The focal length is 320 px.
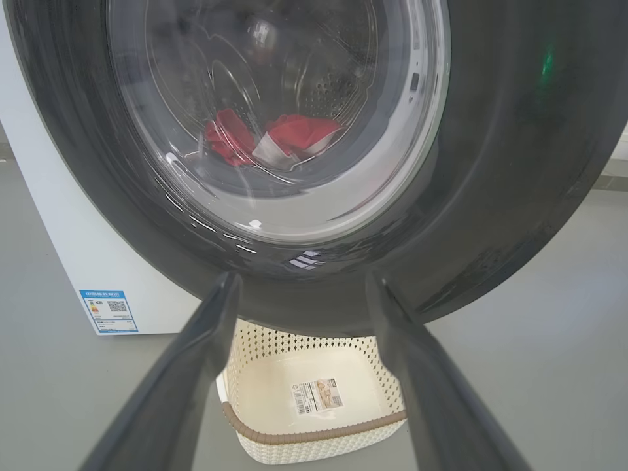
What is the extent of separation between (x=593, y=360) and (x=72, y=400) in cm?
94.3

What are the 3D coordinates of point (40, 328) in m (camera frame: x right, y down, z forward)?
(-0.509, 0.174, 0.570)

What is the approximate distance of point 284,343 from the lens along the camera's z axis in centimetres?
57.3

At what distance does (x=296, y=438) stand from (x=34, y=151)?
0.432 meters

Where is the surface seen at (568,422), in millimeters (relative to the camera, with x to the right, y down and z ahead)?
(422, 312, 533)

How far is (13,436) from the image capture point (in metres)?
0.432

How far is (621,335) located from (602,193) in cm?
79.0

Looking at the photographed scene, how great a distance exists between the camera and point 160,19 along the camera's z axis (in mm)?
312

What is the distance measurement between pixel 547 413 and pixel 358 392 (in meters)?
0.323

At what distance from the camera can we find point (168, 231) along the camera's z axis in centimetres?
37.0

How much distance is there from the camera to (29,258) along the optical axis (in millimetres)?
696

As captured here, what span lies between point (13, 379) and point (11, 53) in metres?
0.507

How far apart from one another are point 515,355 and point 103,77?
78.2 cm

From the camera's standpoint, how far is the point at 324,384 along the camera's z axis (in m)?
0.546

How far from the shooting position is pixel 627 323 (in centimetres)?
72.1

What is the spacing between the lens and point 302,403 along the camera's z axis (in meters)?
0.518

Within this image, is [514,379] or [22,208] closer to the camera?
[514,379]

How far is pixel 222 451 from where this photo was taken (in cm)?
45.7

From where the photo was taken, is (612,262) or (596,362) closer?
(596,362)

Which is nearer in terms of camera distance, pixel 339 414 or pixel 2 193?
pixel 339 414

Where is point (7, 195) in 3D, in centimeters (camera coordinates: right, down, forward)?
(-88.6, -11.5, 86.4)

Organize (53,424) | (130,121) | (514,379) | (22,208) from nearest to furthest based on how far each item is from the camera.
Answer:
1. (130,121)
2. (53,424)
3. (514,379)
4. (22,208)

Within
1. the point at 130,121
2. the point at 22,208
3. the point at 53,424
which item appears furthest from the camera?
the point at 22,208
